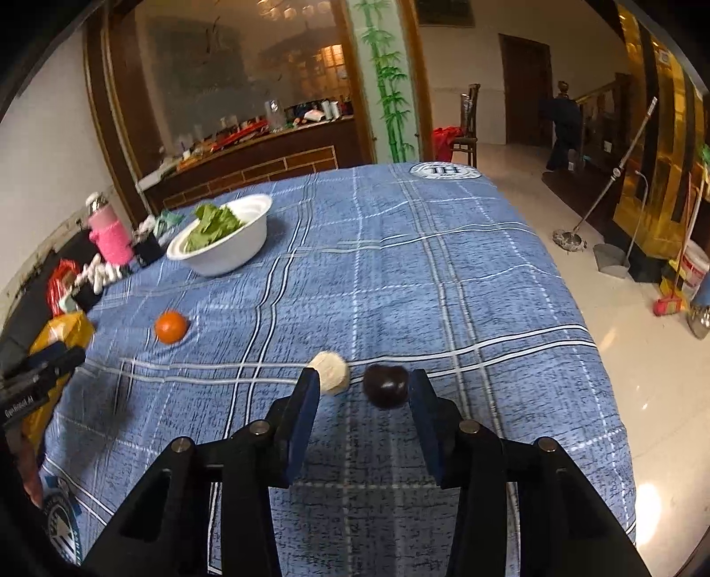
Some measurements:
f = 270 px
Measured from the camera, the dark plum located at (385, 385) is 14.8 centimeters away.
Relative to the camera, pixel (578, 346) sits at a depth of 14.4 centimeters.
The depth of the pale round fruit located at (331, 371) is 16.5 centimeters.
